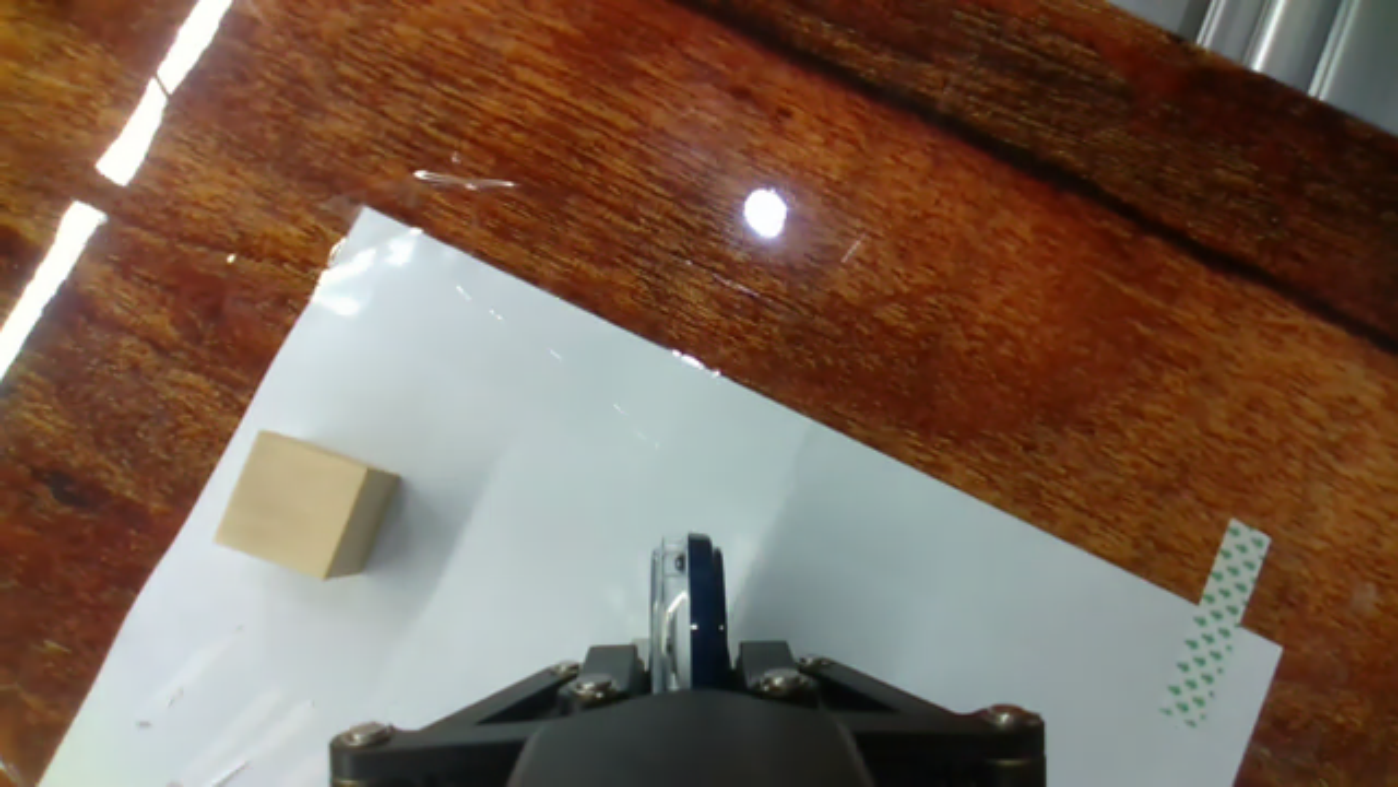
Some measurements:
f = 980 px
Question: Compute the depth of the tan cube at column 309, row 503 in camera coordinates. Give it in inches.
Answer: around 10 inches

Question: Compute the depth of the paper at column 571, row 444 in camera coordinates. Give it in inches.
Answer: around 11 inches

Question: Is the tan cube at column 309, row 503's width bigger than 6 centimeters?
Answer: no

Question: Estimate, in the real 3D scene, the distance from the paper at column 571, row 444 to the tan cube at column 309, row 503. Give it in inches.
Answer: around 3 inches

